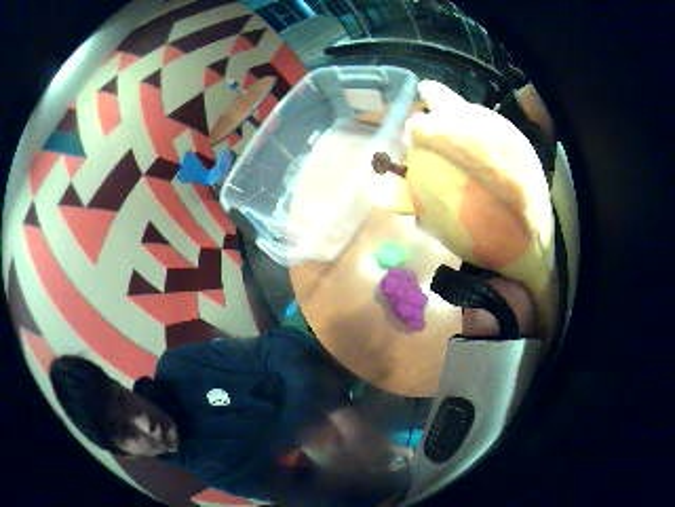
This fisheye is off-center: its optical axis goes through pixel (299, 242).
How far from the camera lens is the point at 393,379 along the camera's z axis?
24.2 centimetres

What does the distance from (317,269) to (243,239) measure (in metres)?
2.15

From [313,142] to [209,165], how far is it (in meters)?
2.14

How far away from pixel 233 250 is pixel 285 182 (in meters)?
1.80

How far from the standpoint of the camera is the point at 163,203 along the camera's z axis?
1.37 m

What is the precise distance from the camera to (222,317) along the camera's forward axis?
4.079ft

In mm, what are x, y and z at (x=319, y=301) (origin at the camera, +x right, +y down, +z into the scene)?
(47, 136, 367)

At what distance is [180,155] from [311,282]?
2279 mm

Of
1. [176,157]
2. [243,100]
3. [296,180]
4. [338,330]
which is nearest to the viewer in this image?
[338,330]

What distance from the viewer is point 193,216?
169.3 cm

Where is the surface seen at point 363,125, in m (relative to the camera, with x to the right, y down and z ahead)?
(0.191, -0.346, 0.398)

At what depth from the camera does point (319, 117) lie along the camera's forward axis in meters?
0.41

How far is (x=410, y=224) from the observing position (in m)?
0.29

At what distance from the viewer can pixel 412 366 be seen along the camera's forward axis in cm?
23.1

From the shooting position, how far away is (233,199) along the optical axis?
0.39 metres

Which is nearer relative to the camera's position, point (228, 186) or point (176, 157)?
point (228, 186)

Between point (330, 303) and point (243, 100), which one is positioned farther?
point (243, 100)

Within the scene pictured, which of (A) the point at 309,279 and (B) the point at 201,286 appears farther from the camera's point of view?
(B) the point at 201,286

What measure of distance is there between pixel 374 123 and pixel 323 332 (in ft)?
1.87

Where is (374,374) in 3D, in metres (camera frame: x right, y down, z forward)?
(0.159, 0.281, 0.265)

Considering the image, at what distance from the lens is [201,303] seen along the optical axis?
118.8 centimetres

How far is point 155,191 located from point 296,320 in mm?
1867

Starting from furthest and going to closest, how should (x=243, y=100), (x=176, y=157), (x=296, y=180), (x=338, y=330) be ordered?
1. (x=176, y=157)
2. (x=243, y=100)
3. (x=296, y=180)
4. (x=338, y=330)
